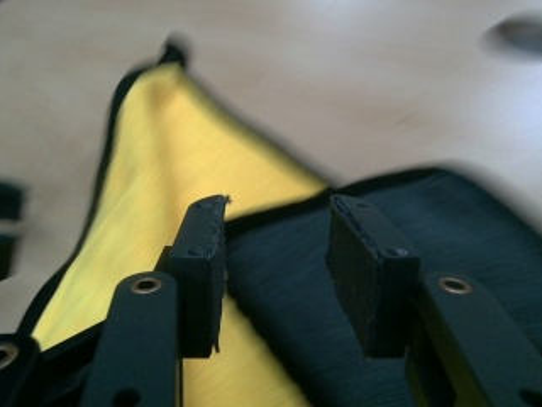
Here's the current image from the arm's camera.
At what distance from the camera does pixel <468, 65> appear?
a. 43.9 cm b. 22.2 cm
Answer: b.
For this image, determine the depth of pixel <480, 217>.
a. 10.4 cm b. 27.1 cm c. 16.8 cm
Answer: c.
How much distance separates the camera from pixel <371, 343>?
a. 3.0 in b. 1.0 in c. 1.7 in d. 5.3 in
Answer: a.
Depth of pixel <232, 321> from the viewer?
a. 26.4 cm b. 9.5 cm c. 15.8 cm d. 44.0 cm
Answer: c.
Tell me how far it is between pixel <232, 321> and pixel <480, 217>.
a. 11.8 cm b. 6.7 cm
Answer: a.
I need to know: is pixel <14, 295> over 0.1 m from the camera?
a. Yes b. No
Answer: a.
